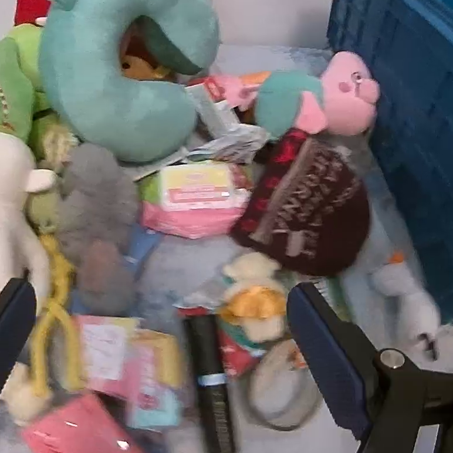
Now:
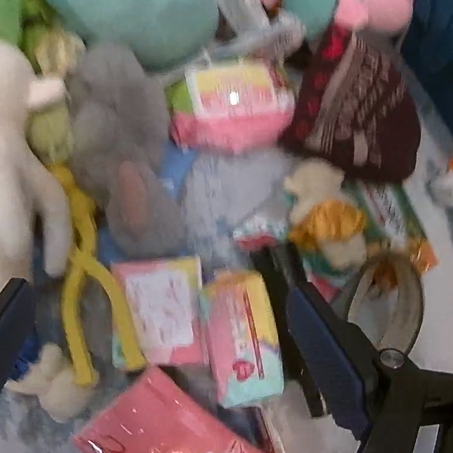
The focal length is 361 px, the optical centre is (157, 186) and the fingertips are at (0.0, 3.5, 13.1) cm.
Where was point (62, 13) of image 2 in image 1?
[61, 116]
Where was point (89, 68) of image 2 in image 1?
[76, 164]
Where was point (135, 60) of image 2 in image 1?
[114, 160]
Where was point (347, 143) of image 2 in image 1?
[283, 239]
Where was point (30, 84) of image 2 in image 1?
[30, 173]
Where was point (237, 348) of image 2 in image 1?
[145, 386]
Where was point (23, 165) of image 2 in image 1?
[18, 233]
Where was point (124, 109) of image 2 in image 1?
[98, 200]
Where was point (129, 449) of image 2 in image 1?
[60, 447]
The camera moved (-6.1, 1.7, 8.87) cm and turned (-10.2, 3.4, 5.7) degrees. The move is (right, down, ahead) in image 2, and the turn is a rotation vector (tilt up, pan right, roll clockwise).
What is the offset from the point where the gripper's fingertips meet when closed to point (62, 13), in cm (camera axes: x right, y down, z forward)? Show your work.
In image 1: (61, 116)
Lens distortion: too large to triangulate
Estimated depth ≈ 28.8 cm
Right of the camera ≈ -8.5 cm
Down from the camera ≈ -15.5 cm
From the fingertips = (right, down, depth) - fingertips = (-8.5, -15.5, 28.8) - (0.0, 3.5, 13.1) = (-8.5, -19.0, 15.7) cm
Would closing now pinch that exact spot? no
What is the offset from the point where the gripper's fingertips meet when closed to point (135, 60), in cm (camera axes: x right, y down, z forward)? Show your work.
In image 1: (114, 160)
Lens distortion: small
With the camera's turn undone = (114, 160) rotated by (10.2, -3.4, -5.7) degrees = (85, 99)
Disparity in x = 85 - 135 = -50 px
Pixels from centre = 85 - 157 = -72 px
Depth = (focal length · move right - pixels from centre · move ahead) / disparity = (361 · (-6.1) - (-72) · 8.87) / (-50) = (-2202.1 - (-638.64)) / (-50) = -1563.46 / (-50) = 31.3 cm
Right of the camera ≈ -2.0 cm
Down from the camera ≈ -11.4 cm
From the fingertips = (right, down, depth) - fingertips = (-2.0, -11.4, 31.3) - (0.0, 3.5, 13.1) = (-2.0, -14.9, 18.2) cm
Would closing now pinch that exact spot? no
